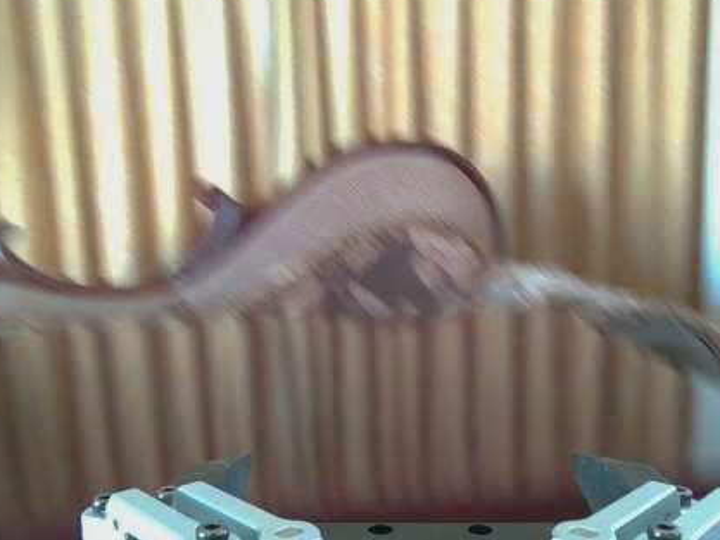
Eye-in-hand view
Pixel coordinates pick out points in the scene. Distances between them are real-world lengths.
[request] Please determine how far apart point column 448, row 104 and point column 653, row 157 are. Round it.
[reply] 0.8 metres
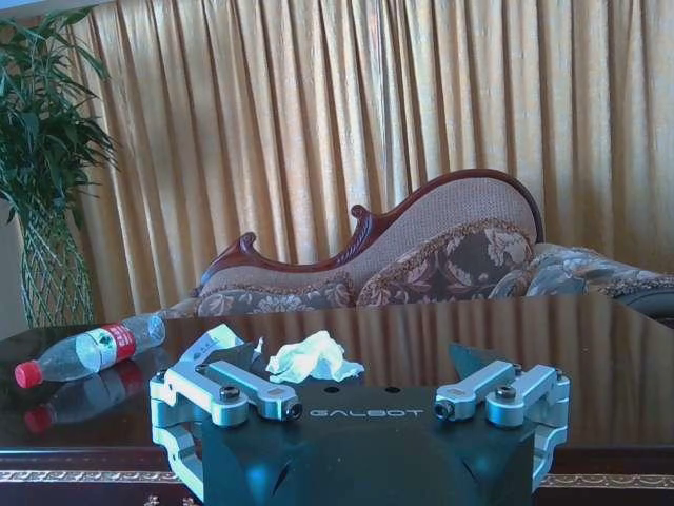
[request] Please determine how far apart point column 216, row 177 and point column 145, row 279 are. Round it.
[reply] 0.9 metres
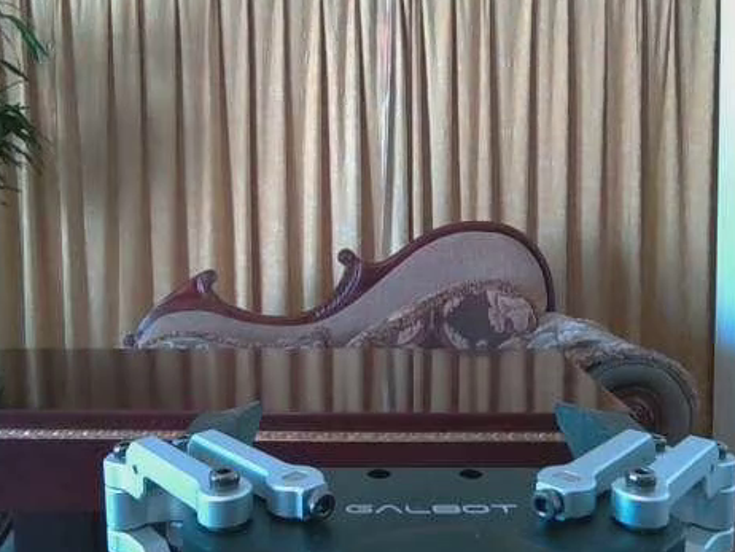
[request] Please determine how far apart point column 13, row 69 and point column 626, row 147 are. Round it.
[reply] 2.7 metres
